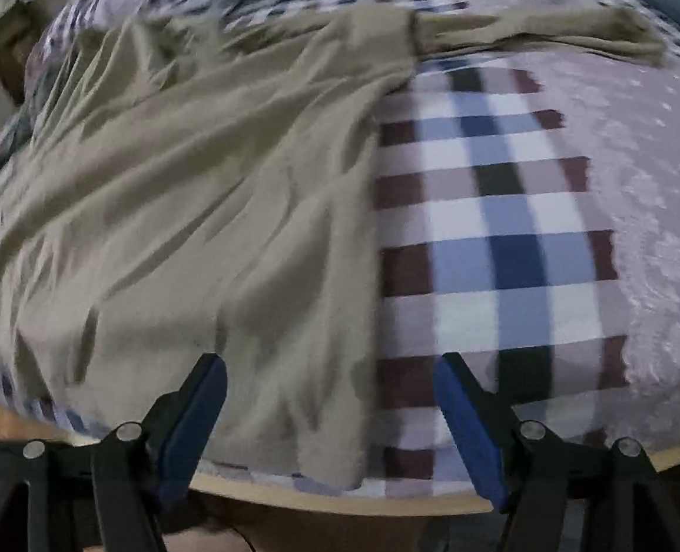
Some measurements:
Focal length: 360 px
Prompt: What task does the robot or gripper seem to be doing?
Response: It seems to be handling a garment, perhaps getting ready to fold it.

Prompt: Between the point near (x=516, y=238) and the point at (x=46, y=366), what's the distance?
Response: About 30.1cm apart.

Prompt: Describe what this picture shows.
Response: A wrinkled khaki long-sleeved garment lies on a checked cloth with lacy fabric to the right, while two black and blue gripper fingers reach in from the bottom.

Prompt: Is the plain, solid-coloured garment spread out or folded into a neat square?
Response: It is spread out, with wrinkles across it.

